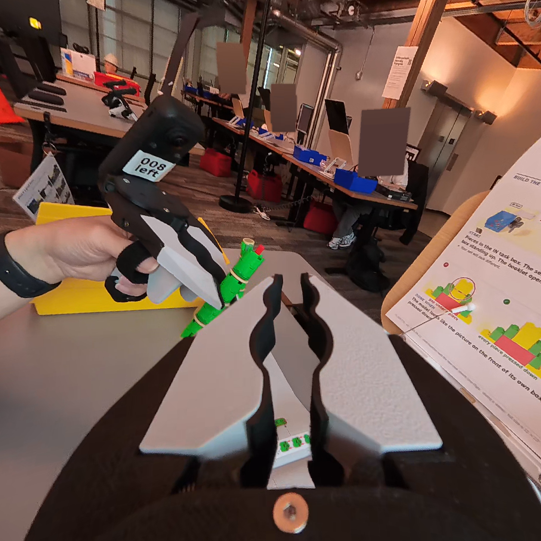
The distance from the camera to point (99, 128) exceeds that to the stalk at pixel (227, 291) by 123.1 centimeters.
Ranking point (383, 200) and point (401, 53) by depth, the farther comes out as point (401, 53).
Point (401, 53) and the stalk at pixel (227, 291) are 388.3 centimeters apart.
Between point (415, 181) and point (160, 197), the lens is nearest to point (160, 197).
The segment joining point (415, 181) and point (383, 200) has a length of 72.4 centimeters.
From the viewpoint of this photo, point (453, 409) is 6.5 centimeters away.
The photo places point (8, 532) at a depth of 24.2 centimeters.
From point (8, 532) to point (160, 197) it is 31.2 centimeters.
